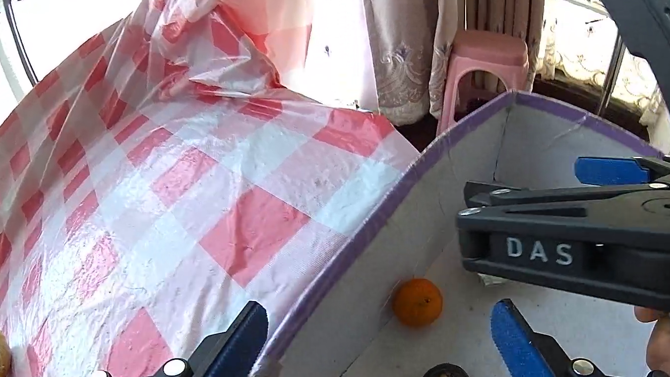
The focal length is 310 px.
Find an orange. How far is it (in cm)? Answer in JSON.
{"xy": [418, 297], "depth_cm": 22.1}
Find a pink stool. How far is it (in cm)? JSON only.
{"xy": [495, 53], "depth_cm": 86.2}
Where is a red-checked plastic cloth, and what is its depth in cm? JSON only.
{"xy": [159, 188], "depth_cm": 21.1}
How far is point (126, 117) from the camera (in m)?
0.335
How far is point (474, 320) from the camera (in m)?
0.235
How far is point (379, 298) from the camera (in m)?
0.213
